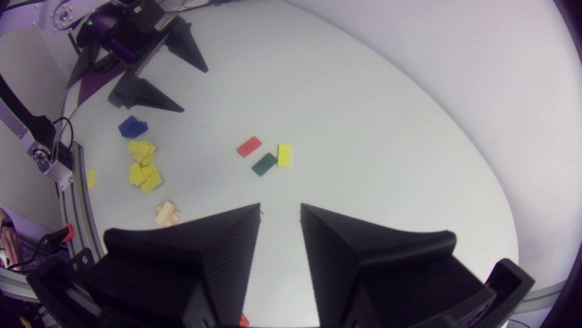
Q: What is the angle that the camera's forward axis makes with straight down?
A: 27°.
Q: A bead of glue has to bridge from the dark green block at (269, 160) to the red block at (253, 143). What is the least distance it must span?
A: 2.3 centimeters.
